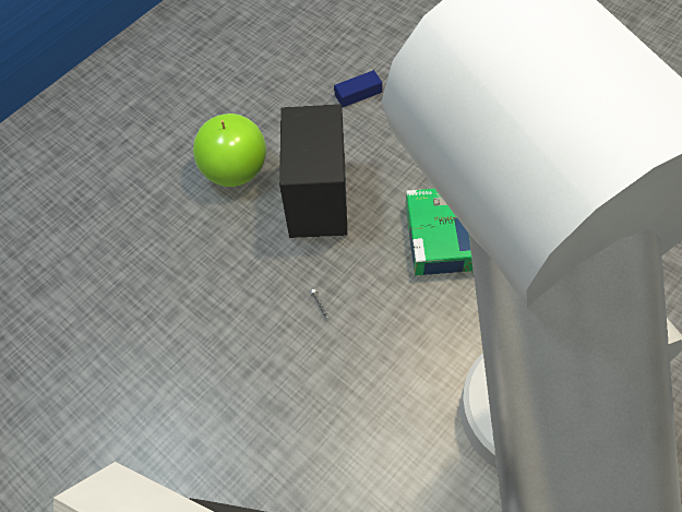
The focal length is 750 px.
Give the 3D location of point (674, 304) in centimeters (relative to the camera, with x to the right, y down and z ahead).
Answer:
(29.1, 4.2, 67.0)

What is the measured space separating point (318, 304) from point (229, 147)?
17.0 centimetres

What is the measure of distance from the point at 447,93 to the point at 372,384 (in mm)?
427

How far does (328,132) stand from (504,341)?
1.443 ft

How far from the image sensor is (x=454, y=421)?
0.62m

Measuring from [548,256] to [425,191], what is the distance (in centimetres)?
49.0

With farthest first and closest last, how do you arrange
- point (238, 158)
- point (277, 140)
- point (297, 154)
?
1. point (277, 140)
2. point (238, 158)
3. point (297, 154)

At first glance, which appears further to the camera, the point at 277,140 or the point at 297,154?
the point at 277,140

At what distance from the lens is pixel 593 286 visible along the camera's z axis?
0.800 ft

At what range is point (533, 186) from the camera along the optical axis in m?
0.23

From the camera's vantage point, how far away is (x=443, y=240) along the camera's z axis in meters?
0.68

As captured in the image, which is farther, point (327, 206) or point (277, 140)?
point (277, 140)

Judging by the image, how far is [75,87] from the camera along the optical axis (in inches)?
32.83

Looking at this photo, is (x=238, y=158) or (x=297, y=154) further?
(x=238, y=158)

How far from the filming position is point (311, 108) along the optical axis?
0.69m

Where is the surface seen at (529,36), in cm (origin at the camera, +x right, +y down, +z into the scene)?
(5.8, -6.8, 23.6)

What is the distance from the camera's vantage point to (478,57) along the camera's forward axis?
24.1 cm

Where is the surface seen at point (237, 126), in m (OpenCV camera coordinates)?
(-0.099, -0.124, 0.711)

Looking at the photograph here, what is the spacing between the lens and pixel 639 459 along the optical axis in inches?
10.05

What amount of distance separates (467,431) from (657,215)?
393 millimetres

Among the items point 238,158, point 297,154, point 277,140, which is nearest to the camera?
point 297,154

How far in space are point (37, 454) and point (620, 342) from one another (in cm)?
52.8

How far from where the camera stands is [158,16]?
887mm
